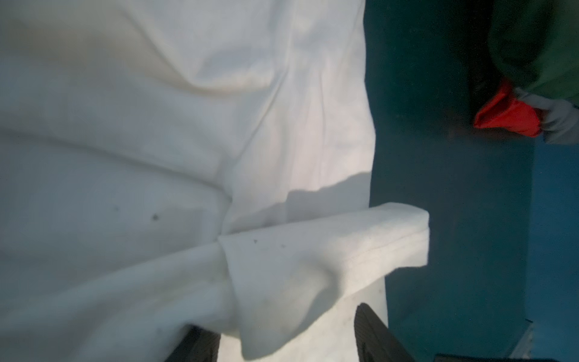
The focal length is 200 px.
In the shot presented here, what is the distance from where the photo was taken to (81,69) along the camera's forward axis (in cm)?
7.7

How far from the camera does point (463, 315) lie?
0.27m

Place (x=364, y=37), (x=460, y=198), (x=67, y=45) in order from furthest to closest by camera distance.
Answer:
(x=460, y=198)
(x=364, y=37)
(x=67, y=45)

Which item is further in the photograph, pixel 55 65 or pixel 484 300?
pixel 484 300

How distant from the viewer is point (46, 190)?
76 millimetres

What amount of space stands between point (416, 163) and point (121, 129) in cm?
22.0

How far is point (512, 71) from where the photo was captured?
17.9cm

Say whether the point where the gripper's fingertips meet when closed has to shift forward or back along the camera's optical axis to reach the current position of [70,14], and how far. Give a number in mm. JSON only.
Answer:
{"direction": "back", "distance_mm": 22}

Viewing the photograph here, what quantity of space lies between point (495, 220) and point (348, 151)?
12.65 inches

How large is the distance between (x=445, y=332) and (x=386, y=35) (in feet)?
1.05

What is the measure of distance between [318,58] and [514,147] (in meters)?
0.38

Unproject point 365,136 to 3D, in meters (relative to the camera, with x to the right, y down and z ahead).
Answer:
(0.056, -0.034, 0.140)

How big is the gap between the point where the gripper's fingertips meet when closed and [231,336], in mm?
37

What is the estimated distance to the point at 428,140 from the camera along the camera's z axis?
7.78 inches

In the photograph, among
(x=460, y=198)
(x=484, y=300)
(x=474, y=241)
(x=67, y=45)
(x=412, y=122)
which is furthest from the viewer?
(x=484, y=300)

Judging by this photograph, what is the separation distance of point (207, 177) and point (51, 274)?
0.07 m

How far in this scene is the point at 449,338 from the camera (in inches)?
10.23

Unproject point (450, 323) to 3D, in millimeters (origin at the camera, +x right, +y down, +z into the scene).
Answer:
(213, 160, 257)

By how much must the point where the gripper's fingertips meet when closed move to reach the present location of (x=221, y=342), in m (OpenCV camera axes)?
(-0.035, 0.029, 0.019)

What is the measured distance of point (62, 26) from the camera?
0.237 feet

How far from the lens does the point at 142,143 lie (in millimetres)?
86

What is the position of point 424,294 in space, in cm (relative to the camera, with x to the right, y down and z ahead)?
(15.4, 10.7, 22.1)

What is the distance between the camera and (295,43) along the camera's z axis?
0.11 metres

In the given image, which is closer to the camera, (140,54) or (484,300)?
(140,54)

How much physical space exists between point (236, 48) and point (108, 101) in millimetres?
58

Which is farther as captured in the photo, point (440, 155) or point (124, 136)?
point (440, 155)

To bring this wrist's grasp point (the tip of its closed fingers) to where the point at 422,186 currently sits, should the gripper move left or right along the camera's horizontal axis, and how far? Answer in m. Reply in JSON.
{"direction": "right", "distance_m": 0.137}
